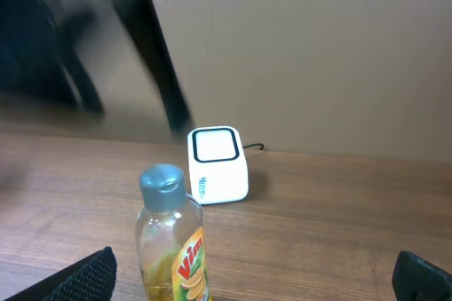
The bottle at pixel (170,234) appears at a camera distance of 20.8 centimeters.
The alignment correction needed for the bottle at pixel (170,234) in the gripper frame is 6.2 centimeters left and 6.5 centimeters down.
